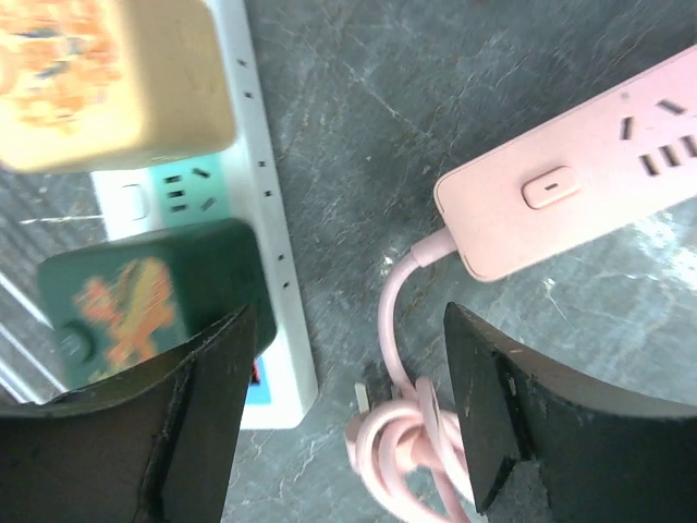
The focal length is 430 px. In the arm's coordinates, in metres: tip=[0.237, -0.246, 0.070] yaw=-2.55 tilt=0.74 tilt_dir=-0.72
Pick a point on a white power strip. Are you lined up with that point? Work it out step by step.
White power strip: at (279, 400)
Spot straight below the gripper: (378, 283)
Error right in the image ≈ -0.042 m
Error up in the image ≈ -0.051 m
Image right, in the arm's axes = (cos(yaw), sin(yaw)) = (cos(-2.55), sin(-2.55)) = (-0.830, -0.558)
Image up, in the arm's axes = (-sin(yaw), cos(yaw)) = (0.558, -0.830)
Move = error right × image right + error up × image up = -0.042 × (-0.830, -0.558) + (-0.051) × (0.558, -0.830) = (0.006, 0.066) m
Target = tip + move = (0.237, -0.246) + (0.006, 0.066) = (0.243, -0.180) m
Length of the move = √(0.006² + 0.066²) = 0.066 m
Lined up (within 0.02 m)? 0.066 ≥ 0.02, so no
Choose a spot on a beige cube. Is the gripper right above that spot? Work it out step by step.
Beige cube: at (112, 84)
Spot straight below the gripper: (378, 283)
Error right in the image ≈ -0.056 m
Error up in the image ≈ 0.073 m
Image right, in the arm's axes = (cos(yaw), sin(yaw)) = (cos(-2.55), sin(-2.55)) = (-0.830, -0.558)
Image up, in the arm's axes = (-sin(yaw), cos(yaw)) = (0.558, -0.830)
Move = error right × image right + error up × image up = -0.056 × (-0.830, -0.558) + 0.073 × (0.558, -0.830) = (0.087, -0.029) m
Target = tip + move = (0.237, -0.246) + (0.087, -0.029) = (0.324, -0.275) m
Length of the move = √(0.087² + (-0.029)²) = 0.092 m
Lined up (within 0.02 m)? 0.092 ≥ 0.02, so no
